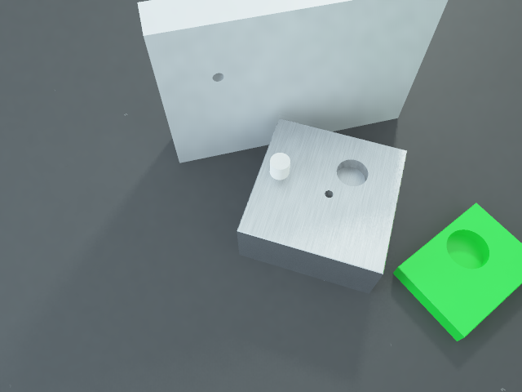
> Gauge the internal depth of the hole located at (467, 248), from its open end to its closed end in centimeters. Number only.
1.1
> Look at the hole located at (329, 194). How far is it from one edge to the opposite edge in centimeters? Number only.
0.6
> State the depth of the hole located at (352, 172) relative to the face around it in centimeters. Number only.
1.0
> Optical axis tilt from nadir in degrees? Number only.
29
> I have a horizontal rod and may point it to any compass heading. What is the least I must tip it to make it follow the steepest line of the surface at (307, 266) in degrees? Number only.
90
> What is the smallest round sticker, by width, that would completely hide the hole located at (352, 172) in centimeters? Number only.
2.3
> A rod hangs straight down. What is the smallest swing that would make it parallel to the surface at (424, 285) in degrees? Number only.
90
